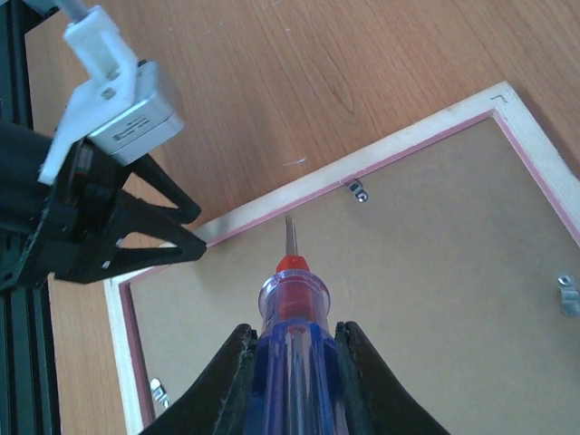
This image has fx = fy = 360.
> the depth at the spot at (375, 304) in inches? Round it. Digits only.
9
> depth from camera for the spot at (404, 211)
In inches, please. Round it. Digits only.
10
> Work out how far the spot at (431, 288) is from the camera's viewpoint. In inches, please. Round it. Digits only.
9
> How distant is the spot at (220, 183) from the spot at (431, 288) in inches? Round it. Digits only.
7
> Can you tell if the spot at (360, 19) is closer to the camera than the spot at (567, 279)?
no
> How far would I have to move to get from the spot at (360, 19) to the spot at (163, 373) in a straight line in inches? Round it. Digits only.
13
